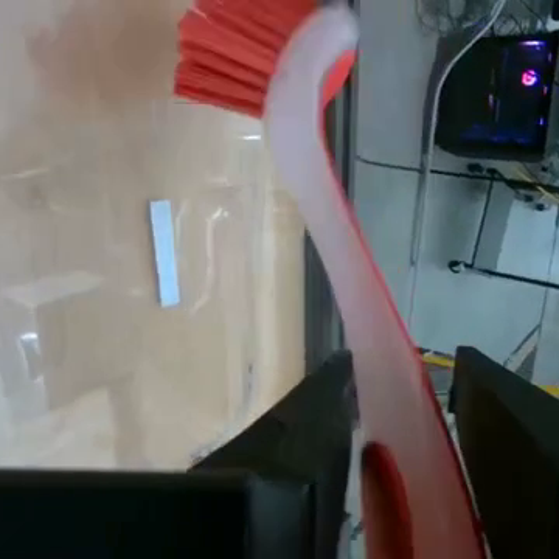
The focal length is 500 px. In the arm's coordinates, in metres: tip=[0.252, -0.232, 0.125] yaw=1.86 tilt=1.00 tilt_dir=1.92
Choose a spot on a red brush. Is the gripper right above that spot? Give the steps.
Red brush: at (266, 48)
Going straight down, the gripper lands at: (70, 272)
Error right in the picture ≈ 0.021 m
Error up in the picture ≈ 0.070 m
Picture right, in the arm's axes = (cos(yaw), sin(yaw)) = (cos(1.86), sin(1.86)) = (-0.285, 0.958)
Picture up, in the arm's axes = (-sin(yaw), cos(yaw)) = (-0.958, -0.285)
Move = error right × picture right + error up × picture up = 0.021 × (-0.285, 0.958) + 0.070 × (-0.958, -0.285) = (-0.073, 0.000) m
Goal = tip + move = (0.252, -0.232) + (-0.073, 0.000) = (0.179, -0.232) m
Distance to move = √((-0.073)² + 0.000²) = 0.073 m
Lined up (within 0.02 m)? 0.073 ≥ 0.02, so no
